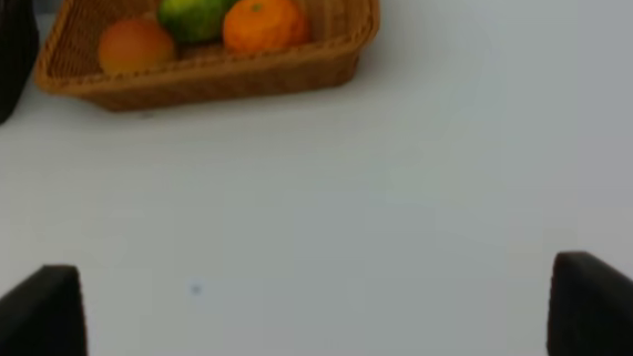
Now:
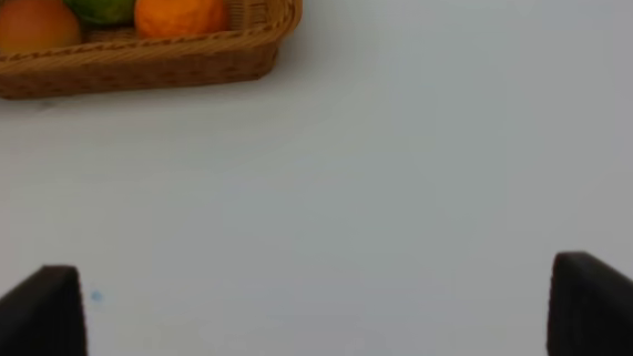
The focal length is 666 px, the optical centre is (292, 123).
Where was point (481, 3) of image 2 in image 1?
[563, 5]
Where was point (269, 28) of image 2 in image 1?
[349, 39]
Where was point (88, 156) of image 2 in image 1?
[184, 165]
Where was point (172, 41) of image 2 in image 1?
[257, 55]
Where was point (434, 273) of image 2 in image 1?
[517, 272]
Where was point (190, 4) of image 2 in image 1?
[273, 20]
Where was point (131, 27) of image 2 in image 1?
[220, 43]
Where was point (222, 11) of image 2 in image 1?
[303, 25]
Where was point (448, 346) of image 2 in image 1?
[532, 343]
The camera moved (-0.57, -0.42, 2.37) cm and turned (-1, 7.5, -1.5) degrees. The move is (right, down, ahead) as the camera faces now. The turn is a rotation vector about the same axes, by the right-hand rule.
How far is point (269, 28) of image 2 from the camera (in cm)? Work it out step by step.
Same point in image 1: (349, 39)
Lens distortion: small
With the camera's turn undone = (349, 39) rotated by (1, -7.5, 1.5) degrees = (264, 28)
Parallax in x = 264 − 269 = -5 px, too small to triangulate
Depth ≈ 50.0 cm
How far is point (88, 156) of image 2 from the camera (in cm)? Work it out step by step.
Same point in image 1: (184, 165)
Lens distortion: small
With the camera's turn undone = (184, 165) rotated by (1, -7.5, 1.5) degrees = (91, 150)
Parallax in y = 150 − 156 = -6 px, too small to triangulate
Depth ≈ 51.4 cm
